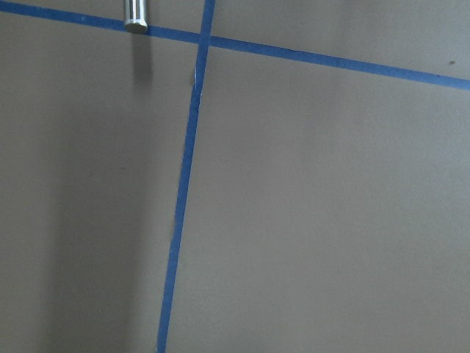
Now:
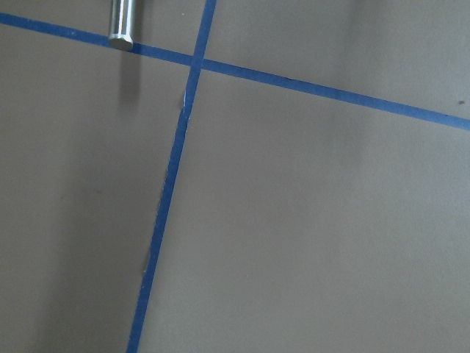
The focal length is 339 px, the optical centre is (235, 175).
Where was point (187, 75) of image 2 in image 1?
[196, 53]
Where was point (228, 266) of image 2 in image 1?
[246, 227]
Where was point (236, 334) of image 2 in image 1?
[258, 286]
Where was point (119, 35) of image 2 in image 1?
[134, 20]
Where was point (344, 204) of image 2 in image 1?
[347, 164]
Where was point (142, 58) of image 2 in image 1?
[152, 39]
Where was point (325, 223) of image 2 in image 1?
[332, 182]
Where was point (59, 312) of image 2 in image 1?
[98, 279]
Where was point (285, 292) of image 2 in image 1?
[298, 246]
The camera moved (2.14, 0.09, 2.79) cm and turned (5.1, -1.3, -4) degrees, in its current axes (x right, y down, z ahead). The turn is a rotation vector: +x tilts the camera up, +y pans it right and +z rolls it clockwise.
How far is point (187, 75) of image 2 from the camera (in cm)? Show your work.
In image 1: (196, 53)
Lens distortion: small
Corrected for the turn = (196, 53) rotated by (-5.1, 1.3, 4) degrees = (212, 84)
Shift in x = 212 - 187 = 25 px
Pixels from centre = 212 - 235 = -23 px
Depth = (focal length * move right - pixels from centre * move ahead) / shift = (339 * 2.14 - (-23) * 2.79) / 25 = (725.46 - (-64.17)) / 25 = 789.63 / 25 = 31.6 cm
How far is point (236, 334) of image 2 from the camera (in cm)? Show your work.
In image 1: (258, 286)
Lens distortion: small
Corrected for the turn = (258, 286) rotated by (-5.1, 1.3, 4) degrees = (257, 322)
Shift in x = 257 - 236 = 21 px
Pixels from centre = 257 - 235 = 22 px
Depth = (focal length * move right - pixels from centre * move ahead) / shift = (339 * 2.14 - 22 * 2.79) / 21 = (725.46 - 61.38) / 21 = 664.08 / 21 = 31.6 cm
